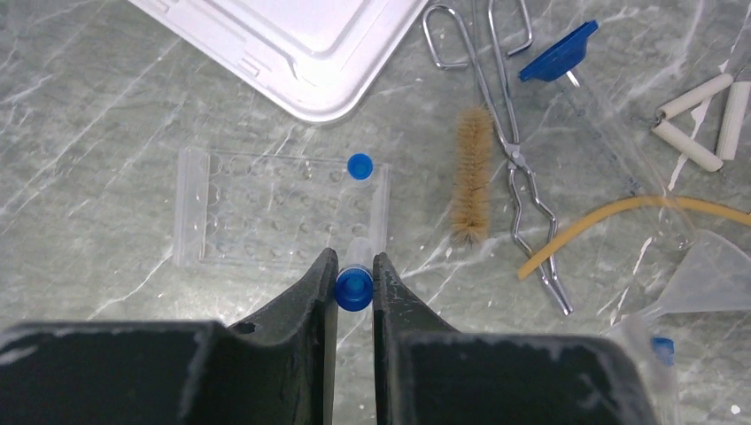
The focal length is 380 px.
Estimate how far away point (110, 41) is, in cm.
26.6
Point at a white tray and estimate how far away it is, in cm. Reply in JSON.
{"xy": [305, 48], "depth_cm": 25.9}
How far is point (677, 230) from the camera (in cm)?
28.4
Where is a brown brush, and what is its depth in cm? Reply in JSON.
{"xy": [470, 198], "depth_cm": 25.5}
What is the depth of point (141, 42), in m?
0.27
